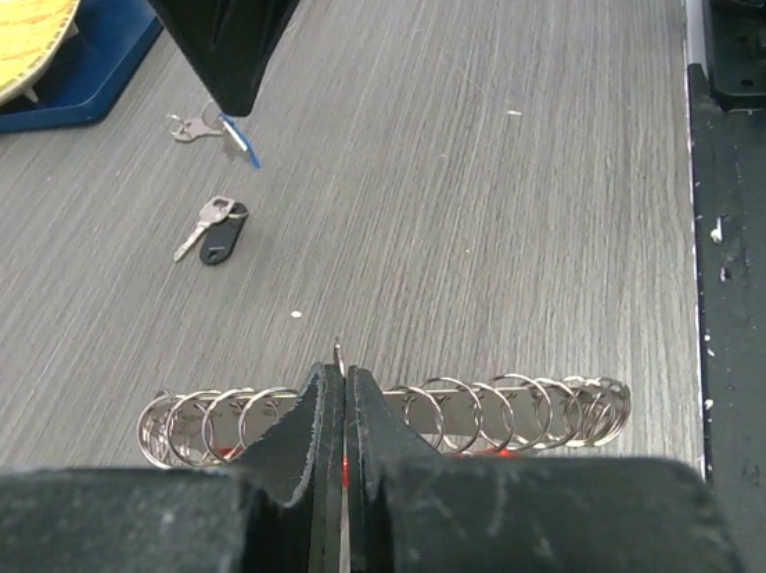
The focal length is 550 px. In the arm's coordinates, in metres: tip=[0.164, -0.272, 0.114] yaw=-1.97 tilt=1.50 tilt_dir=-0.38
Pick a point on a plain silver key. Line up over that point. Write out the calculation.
Plain silver key: at (214, 212)
Spot straight below the gripper: (407, 487)
Gap right in the picture ≈ -0.111 m
Gap up in the picture ≈ 0.180 m
Picture right, in the arm's axes = (cos(yaw), sin(yaw)) = (cos(-1.97), sin(-1.97)) = (-0.389, -0.921)
Picture up, in the arm's axes = (-sin(yaw), cos(yaw)) = (0.921, -0.389)
Move = gap right · picture right + gap up · picture up = -0.111 · (-0.389, -0.921) + 0.180 · (0.921, -0.389) = (0.209, 0.032) m
Goal = tip + move = (0.164, -0.272) + (0.209, 0.032) = (0.373, -0.240) m
Distance to move = √(0.209² + 0.032²) = 0.211 m
Lined up before moving (within 0.02 m)? 0.211 ≥ 0.02, so no
